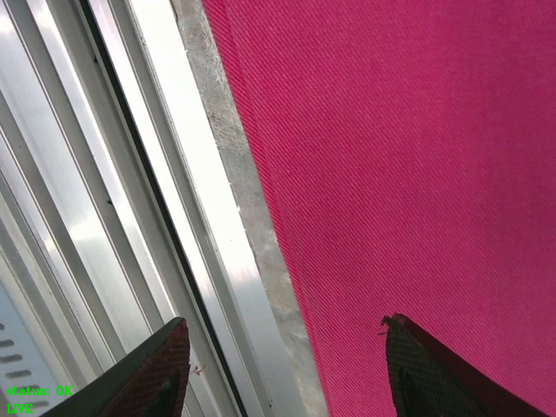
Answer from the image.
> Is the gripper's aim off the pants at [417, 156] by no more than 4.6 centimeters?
no
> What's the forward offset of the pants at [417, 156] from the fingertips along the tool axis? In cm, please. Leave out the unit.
6.5
